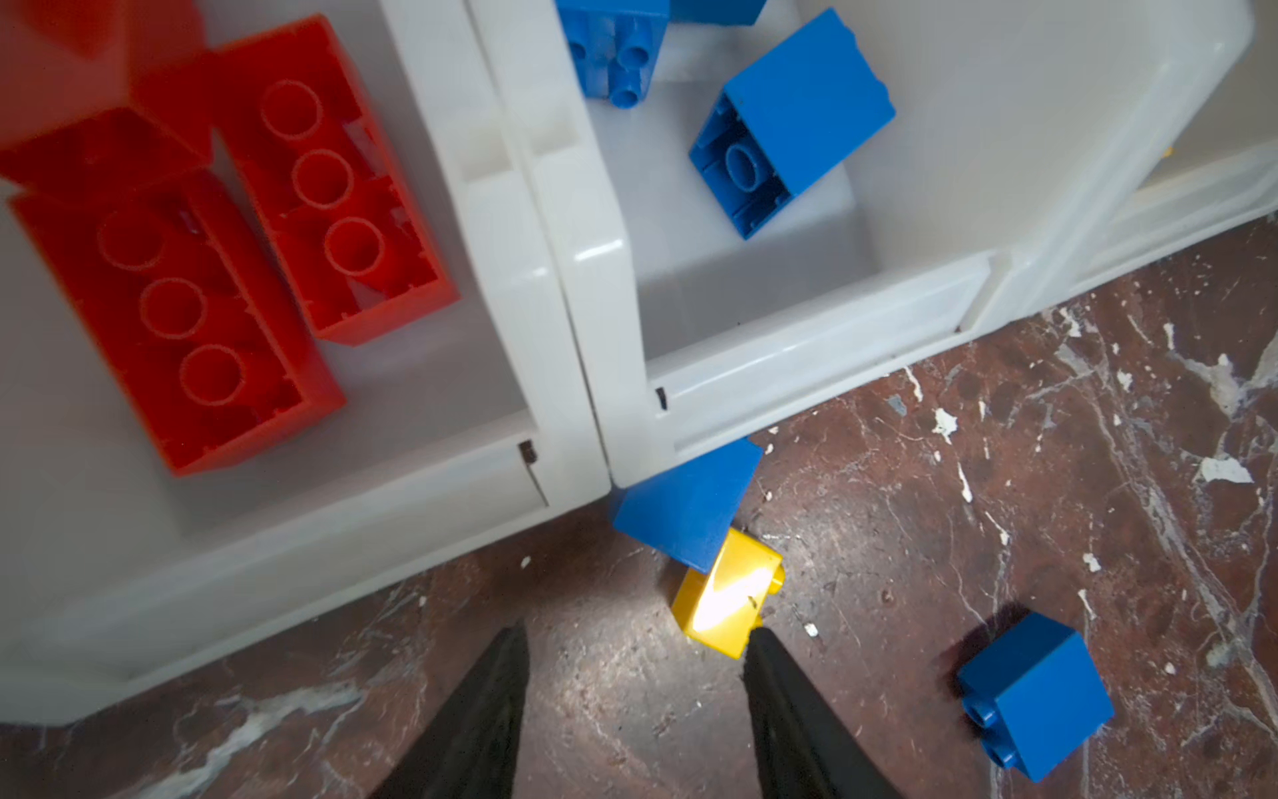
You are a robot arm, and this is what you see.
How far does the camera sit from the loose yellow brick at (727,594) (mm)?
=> 131 millimeters
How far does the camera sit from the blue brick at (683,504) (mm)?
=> 129 millimeters
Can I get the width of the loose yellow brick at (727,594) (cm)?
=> 2.3 centimeters
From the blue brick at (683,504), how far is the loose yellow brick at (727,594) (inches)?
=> 1.1 inches
